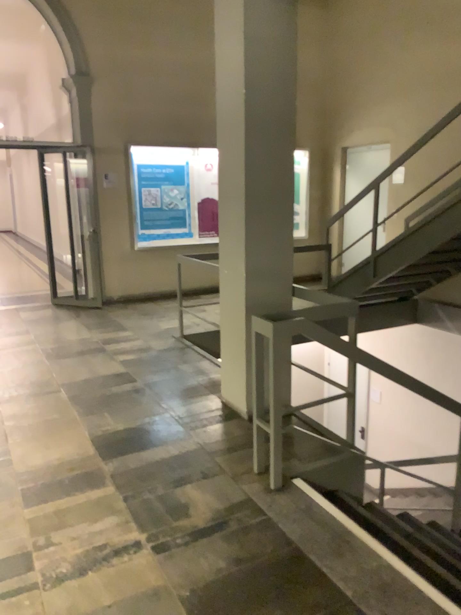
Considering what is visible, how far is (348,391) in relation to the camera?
3086 mm

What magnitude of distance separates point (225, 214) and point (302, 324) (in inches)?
39.9

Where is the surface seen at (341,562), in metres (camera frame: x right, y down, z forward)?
(0.46, 1.09, 2.09)

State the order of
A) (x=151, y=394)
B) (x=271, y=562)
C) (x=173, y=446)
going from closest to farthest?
(x=271, y=562)
(x=173, y=446)
(x=151, y=394)

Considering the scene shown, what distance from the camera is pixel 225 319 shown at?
11.5 ft

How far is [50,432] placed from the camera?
10.8 ft

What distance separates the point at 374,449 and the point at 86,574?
2509 mm

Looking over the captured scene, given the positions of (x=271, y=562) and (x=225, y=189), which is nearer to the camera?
(x=271, y=562)

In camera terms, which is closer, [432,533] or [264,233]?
[432,533]

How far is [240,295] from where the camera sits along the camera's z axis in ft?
11.0

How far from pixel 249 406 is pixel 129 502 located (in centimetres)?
107

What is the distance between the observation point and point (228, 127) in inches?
122

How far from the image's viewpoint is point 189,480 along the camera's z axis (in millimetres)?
2717

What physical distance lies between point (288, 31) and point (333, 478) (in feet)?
8.76

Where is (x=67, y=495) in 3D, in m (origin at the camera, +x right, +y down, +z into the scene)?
(-0.84, 1.00, 2.60)

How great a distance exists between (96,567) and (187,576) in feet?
1.28

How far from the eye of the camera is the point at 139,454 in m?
2.99

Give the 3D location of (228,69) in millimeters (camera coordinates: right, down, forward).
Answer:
(-8, -1391, 3027)

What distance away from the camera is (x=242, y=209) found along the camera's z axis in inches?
127

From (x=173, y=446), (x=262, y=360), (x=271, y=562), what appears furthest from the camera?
(x=173, y=446)

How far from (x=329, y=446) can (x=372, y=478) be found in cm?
95

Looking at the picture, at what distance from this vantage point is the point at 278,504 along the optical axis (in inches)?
98.4

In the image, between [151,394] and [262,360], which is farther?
[151,394]
